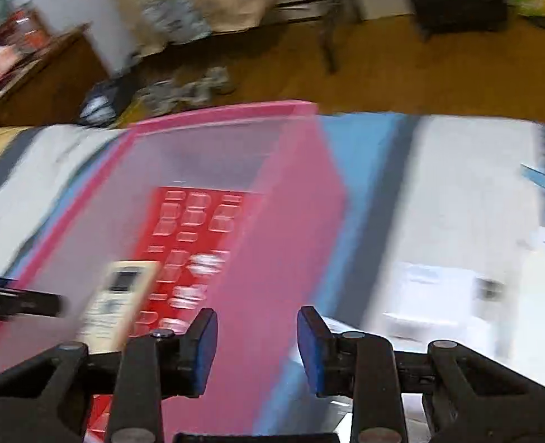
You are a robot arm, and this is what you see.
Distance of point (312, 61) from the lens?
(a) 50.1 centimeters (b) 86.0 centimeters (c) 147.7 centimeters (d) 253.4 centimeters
c
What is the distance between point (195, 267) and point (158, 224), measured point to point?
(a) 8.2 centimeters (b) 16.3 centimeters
a
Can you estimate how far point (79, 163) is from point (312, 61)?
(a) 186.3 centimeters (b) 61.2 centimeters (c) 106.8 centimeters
c
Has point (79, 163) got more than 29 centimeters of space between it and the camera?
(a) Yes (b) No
a
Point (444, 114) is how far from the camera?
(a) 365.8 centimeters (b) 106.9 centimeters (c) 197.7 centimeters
b
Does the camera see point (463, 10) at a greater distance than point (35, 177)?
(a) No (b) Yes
b
